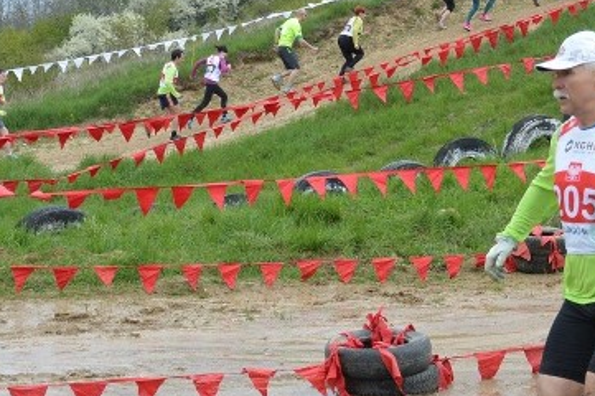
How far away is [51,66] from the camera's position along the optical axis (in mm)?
38215

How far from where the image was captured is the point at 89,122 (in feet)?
102

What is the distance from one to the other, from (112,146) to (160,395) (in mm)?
18219

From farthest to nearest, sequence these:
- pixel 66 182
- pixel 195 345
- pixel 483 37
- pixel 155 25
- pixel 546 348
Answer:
1. pixel 155 25
2. pixel 483 37
3. pixel 66 182
4. pixel 195 345
5. pixel 546 348

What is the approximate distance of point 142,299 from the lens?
567 inches

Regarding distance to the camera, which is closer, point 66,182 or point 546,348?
point 546,348

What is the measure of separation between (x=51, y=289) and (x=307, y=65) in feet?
60.8

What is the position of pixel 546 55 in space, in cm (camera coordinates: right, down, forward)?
(460, -265, 2527)

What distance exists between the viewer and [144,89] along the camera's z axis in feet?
105

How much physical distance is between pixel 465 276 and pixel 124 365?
17.0 ft

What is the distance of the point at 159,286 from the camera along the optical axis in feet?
49.2

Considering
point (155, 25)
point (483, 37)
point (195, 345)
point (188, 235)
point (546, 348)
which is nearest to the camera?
point (546, 348)

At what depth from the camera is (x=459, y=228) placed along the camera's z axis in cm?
1654

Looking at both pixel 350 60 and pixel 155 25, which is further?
pixel 155 25

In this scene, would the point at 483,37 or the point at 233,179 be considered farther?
the point at 483,37

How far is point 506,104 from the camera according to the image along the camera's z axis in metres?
22.6

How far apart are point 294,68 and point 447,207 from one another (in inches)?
438

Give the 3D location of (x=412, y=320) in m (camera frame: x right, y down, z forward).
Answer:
(1.11, 1.19, 13.22)

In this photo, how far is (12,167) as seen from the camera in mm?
24014

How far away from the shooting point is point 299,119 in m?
25.1

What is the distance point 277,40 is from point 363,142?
8030 millimetres

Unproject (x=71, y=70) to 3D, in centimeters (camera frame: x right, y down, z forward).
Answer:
(-634, -359, 4018)

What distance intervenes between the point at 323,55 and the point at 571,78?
2701cm
